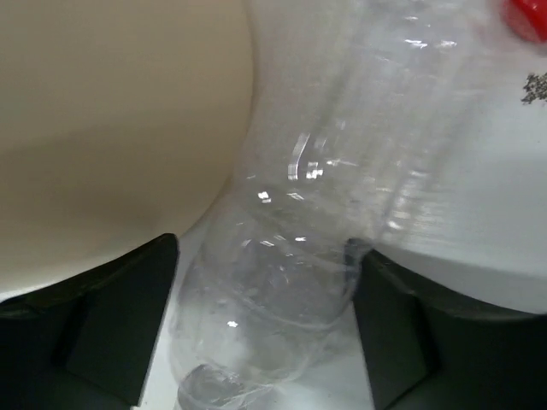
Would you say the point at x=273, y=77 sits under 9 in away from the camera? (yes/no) yes
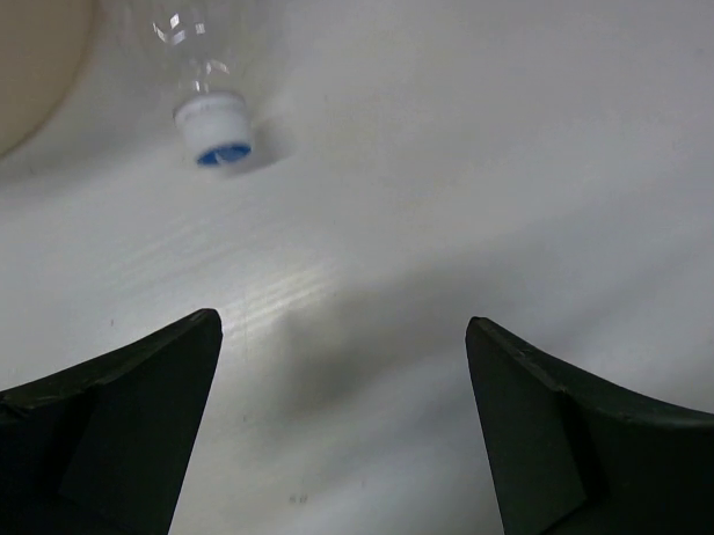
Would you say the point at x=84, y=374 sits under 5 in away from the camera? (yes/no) yes
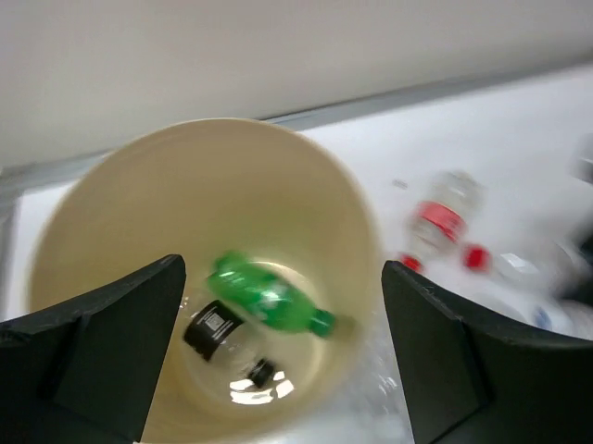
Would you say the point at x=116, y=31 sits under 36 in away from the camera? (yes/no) yes
